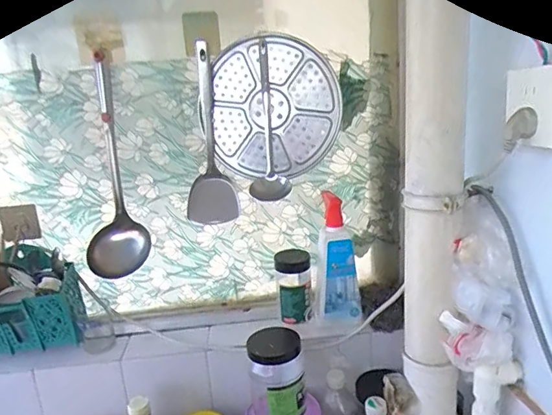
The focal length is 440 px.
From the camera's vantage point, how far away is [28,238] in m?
0.796

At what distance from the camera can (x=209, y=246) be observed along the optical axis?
0.836 meters

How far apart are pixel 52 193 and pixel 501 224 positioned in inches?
28.50

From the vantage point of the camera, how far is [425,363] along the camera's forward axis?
0.647 metres

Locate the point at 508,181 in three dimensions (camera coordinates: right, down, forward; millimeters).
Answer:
(310, -35, 591)

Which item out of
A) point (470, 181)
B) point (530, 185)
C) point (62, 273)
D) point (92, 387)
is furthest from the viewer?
point (92, 387)

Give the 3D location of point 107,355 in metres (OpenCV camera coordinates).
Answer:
(-0.306, 0.268, 0.803)

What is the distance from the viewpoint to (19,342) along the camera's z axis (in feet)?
2.586

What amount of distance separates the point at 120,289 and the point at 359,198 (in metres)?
0.486

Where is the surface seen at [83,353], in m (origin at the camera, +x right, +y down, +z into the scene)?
(-0.344, 0.261, 0.792)

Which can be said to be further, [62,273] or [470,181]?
[62,273]

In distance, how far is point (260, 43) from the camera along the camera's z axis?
2.488 feet

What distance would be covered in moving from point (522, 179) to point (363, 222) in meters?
0.329

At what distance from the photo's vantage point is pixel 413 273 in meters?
0.627

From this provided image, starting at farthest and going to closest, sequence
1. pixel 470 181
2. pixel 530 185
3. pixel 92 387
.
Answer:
pixel 92 387, pixel 470 181, pixel 530 185

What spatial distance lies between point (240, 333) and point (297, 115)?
0.409 metres

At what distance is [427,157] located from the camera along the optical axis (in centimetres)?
57.2

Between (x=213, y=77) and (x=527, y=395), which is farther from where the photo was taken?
(x=213, y=77)

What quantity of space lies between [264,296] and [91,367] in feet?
1.111

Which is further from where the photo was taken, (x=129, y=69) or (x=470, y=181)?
(x=129, y=69)

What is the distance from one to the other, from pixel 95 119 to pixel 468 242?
617mm

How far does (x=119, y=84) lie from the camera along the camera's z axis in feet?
2.519

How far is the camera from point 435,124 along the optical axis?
1.830 feet
